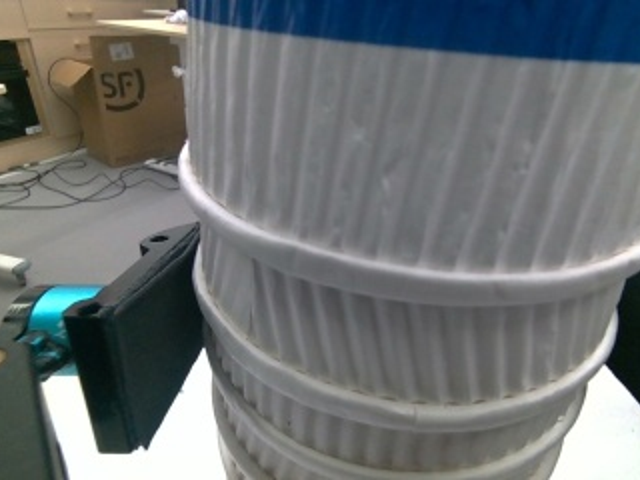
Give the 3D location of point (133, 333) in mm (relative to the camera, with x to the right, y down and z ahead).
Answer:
(-29, 15, 70)

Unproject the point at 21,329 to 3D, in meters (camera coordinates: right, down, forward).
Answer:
(-0.052, 0.015, 0.079)

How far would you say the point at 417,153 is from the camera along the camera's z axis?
1.42 inches

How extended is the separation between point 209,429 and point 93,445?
87 millimetres

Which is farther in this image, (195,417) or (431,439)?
(195,417)

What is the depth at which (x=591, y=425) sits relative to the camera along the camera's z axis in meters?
0.37

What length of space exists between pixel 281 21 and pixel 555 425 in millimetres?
61

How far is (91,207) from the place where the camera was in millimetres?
2010

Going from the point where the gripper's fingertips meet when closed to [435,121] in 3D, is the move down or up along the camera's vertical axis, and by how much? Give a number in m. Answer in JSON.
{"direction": "up", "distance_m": 0.017}

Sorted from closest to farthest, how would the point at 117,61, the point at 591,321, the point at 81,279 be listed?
the point at 591,321, the point at 81,279, the point at 117,61

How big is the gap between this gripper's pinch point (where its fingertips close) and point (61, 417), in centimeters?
37.8

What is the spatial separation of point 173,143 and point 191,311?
2.66 meters

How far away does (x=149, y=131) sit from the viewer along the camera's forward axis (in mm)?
2445

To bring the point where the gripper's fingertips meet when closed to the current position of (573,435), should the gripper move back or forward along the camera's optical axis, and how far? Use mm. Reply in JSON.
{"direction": "forward", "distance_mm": 250}

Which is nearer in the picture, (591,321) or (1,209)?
(591,321)

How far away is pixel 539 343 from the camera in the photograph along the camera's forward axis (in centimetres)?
4.5

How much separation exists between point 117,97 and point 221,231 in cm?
255.7

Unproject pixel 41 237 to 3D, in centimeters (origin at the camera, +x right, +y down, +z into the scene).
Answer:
(-108.8, -1.2, 177.6)

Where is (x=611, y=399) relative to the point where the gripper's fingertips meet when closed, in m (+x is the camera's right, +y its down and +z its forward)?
(0.261, 0.145, 0.281)

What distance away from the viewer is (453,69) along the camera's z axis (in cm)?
3.3

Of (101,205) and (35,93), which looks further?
(35,93)

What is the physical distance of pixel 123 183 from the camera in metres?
2.25

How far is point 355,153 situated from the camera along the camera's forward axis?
0.124 ft

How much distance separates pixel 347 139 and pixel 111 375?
0.05m

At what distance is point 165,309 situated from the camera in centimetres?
7.8

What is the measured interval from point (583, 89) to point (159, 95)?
2646 millimetres

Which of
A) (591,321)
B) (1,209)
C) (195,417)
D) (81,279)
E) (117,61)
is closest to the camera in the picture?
(591,321)
